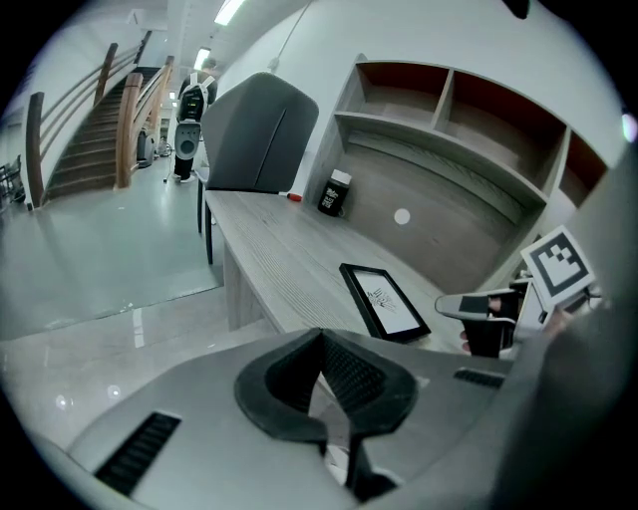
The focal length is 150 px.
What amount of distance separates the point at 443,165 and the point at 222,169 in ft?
2.218

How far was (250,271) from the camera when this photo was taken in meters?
0.190

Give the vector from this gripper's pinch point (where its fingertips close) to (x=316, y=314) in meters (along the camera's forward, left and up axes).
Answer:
(0.062, 0.008, -0.018)

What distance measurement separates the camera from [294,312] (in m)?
0.163

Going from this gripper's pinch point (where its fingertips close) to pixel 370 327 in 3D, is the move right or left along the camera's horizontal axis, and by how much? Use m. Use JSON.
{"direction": "right", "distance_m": 0.060}

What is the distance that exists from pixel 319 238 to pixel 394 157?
1.214ft

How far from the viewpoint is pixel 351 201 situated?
1.779ft

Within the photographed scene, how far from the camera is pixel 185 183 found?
1.463 m

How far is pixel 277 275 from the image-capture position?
0.202 m

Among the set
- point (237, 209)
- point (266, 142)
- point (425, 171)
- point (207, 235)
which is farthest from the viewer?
point (207, 235)

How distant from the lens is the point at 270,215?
1.169ft

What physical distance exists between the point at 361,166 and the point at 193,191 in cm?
180.3

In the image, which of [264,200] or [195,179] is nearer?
[264,200]

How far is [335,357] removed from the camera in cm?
8.5

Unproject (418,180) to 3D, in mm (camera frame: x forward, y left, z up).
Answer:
(375, -303, 220)

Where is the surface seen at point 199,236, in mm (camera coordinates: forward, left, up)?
(827, 753, 113)

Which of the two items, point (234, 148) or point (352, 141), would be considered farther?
point (352, 141)

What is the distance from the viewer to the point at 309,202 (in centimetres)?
55.2

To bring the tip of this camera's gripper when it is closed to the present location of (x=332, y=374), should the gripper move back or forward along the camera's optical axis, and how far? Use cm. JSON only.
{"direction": "back", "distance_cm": 2.3}

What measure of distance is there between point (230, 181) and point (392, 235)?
59.9cm

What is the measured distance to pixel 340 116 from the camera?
1.219 feet

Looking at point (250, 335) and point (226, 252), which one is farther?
point (250, 335)

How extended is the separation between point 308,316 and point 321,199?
0.444 m

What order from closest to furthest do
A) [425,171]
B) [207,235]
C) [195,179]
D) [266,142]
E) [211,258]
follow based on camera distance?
[425,171], [266,142], [207,235], [211,258], [195,179]

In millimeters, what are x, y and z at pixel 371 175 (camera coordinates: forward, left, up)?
(470, -189, 271)

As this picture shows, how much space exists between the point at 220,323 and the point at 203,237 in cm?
53.9

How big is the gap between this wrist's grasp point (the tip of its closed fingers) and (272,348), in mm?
48
